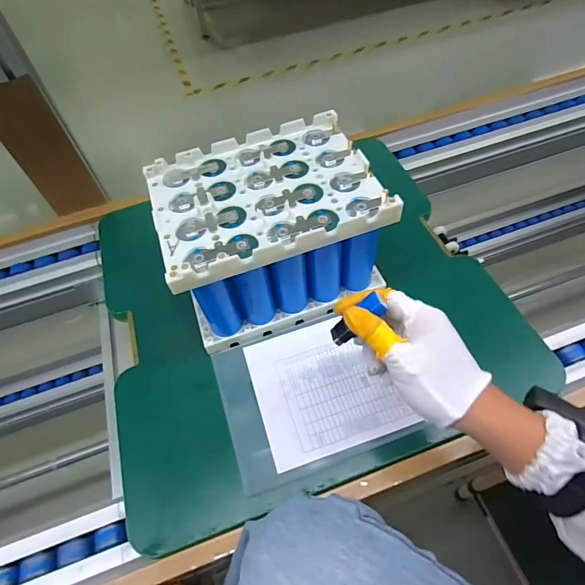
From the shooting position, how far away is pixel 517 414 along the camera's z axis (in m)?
0.30

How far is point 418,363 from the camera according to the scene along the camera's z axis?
0.31 metres

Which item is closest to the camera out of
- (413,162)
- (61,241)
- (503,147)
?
(61,241)

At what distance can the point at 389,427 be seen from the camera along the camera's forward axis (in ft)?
1.40

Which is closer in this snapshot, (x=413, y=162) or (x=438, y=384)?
(x=438, y=384)

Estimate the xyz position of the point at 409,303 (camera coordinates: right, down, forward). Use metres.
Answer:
(0.098, 0.009, 0.333)

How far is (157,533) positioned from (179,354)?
0.19 meters

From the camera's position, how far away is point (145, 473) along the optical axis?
42.2 centimetres

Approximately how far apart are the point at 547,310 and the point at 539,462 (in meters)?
1.62

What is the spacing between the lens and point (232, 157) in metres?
0.47

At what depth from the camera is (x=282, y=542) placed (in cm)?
26.8

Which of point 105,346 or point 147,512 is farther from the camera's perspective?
point 105,346

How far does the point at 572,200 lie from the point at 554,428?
50.61 inches

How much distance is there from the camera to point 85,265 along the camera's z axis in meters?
0.69

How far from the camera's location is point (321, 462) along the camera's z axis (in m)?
0.41

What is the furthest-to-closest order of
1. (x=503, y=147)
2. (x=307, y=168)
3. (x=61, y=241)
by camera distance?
(x=503, y=147)
(x=61, y=241)
(x=307, y=168)

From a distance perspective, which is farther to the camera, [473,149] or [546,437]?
[473,149]

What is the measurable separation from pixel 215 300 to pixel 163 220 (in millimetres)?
100

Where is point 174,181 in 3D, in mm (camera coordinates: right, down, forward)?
(-139, -130, 464)

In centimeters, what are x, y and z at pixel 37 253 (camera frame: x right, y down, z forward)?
(-41.8, -6.4, 65.0)

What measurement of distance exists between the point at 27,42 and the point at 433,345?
8.995ft

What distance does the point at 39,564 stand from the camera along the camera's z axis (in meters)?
0.41

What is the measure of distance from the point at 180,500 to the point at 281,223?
0.30m
